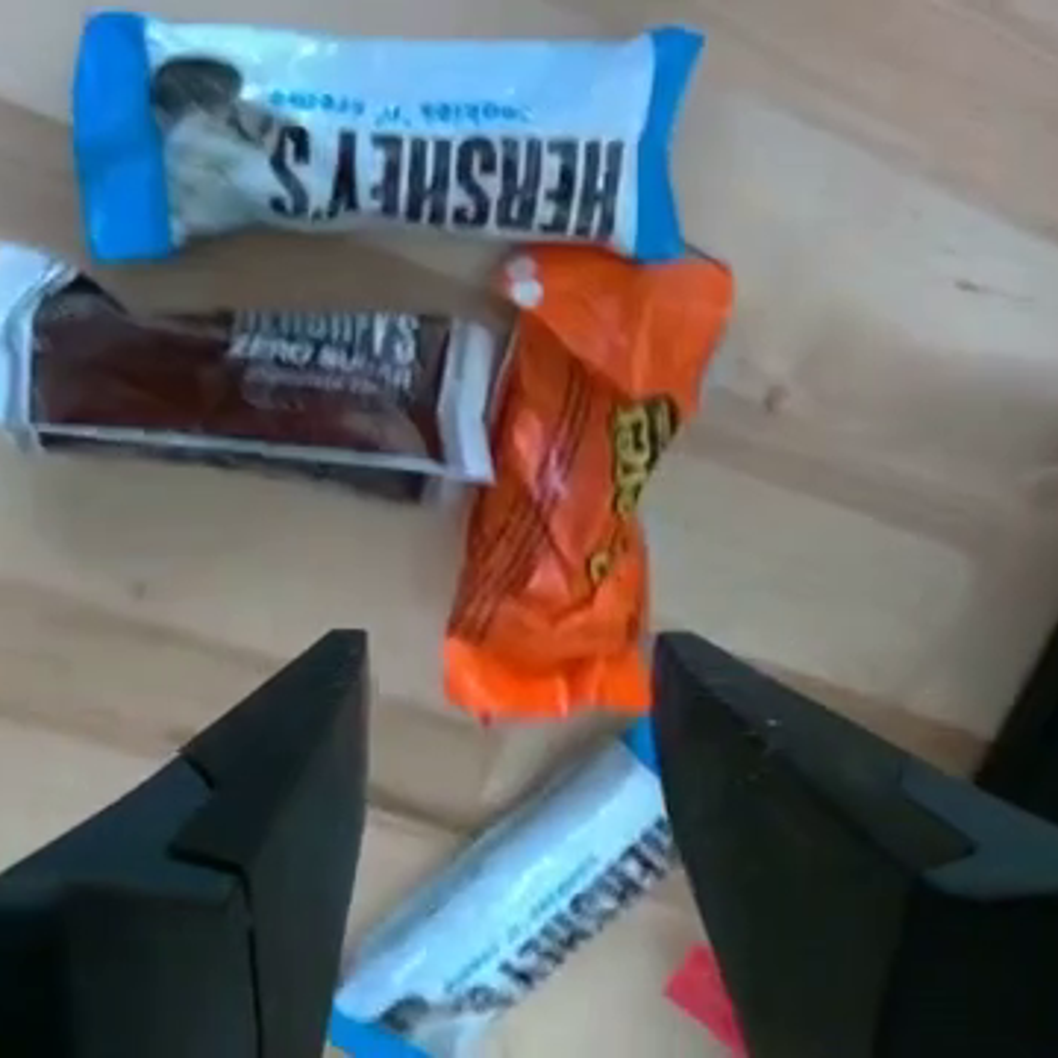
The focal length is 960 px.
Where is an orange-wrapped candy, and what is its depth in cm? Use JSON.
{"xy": [621, 321], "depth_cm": 14.5}
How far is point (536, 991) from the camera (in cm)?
19.3
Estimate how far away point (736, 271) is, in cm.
16.0
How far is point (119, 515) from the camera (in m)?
0.158
